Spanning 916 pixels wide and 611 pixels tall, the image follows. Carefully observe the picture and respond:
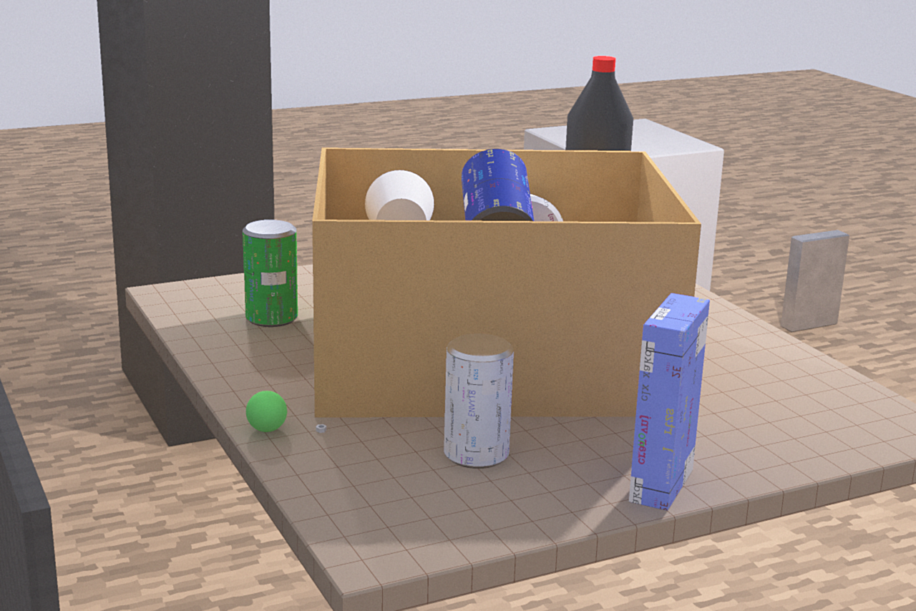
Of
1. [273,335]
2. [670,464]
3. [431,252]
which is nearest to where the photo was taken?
[670,464]

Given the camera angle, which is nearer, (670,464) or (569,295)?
(670,464)

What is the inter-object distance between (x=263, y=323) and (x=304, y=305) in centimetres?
9.4

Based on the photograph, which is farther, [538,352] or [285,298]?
[285,298]

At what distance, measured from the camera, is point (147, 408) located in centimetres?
316.8

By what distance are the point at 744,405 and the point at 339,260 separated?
19.03 inches

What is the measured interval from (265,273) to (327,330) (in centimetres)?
27.0

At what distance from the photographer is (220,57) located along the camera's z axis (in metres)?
2.77

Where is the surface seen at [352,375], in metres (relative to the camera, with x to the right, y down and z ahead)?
(-0.112, 0.075, 1.418)

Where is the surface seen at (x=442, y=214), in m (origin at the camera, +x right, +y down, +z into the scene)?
(-0.019, -0.114, 1.669)

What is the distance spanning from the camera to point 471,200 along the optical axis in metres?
1.45

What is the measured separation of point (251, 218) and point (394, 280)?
1.59m

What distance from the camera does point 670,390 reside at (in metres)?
1.22

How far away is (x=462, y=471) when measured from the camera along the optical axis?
4.352 feet

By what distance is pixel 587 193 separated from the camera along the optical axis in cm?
167.1

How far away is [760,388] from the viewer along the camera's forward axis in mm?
1536

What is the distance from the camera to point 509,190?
56.49 inches
